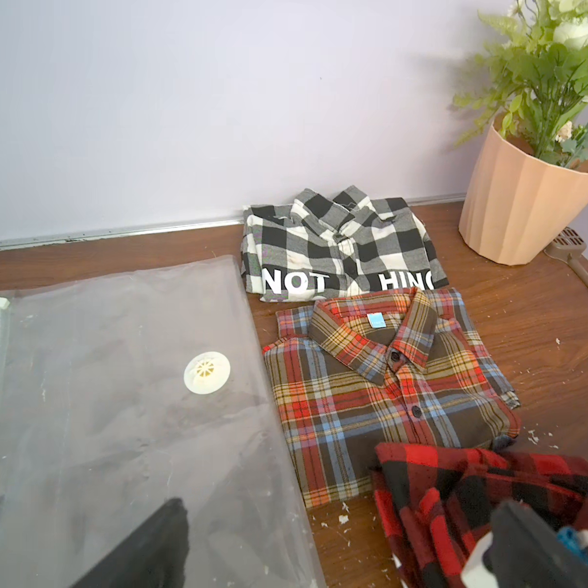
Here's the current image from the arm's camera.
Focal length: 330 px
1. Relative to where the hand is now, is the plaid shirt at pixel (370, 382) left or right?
right
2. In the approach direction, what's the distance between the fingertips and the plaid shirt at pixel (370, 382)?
25.1 cm
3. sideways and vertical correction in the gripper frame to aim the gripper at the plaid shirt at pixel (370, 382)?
4.1 cm to the right and 15.6 cm down
